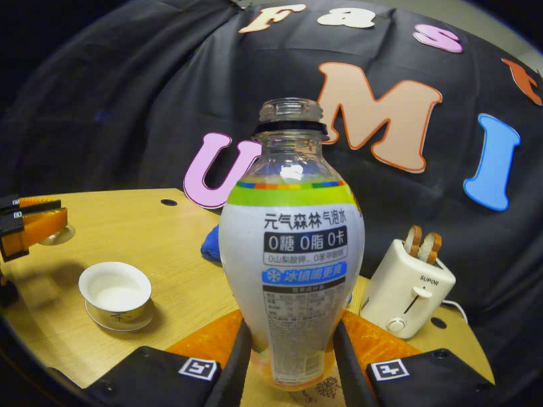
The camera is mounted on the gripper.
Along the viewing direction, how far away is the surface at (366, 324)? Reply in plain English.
Relative to the camera, the surface at (366, 324) sits at a depth of 9.7 centimeters.
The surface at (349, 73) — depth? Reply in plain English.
The distance between the lens and the surface at (349, 73) is 56.1 centimeters.
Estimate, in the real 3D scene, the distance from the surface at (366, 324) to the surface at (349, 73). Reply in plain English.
The straight-line distance between the surface at (366, 324) and the surface at (349, 73) is 76.7 centimeters.
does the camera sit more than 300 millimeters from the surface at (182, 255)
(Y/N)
Y
